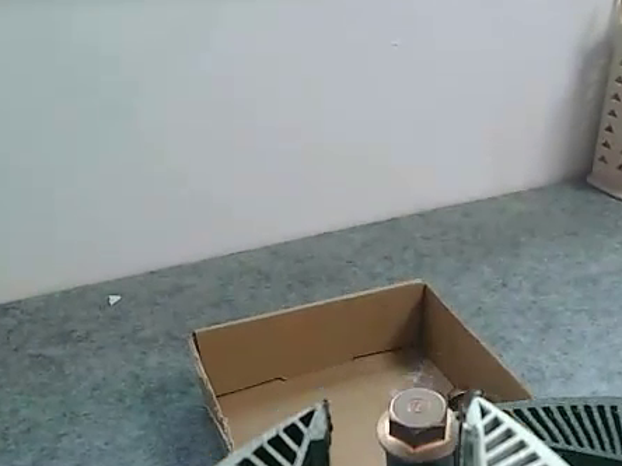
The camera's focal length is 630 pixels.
Is a finger opening of 30 mm too small for the bolt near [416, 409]? Answer yes or no.
No.
In camera depth, does carrying the bolt to the box near [348, 350] take it farther from the lens or closer to the lens?
farther
Which way does the bolt need to move, left or right, to be horizontally centred in the photo?
left
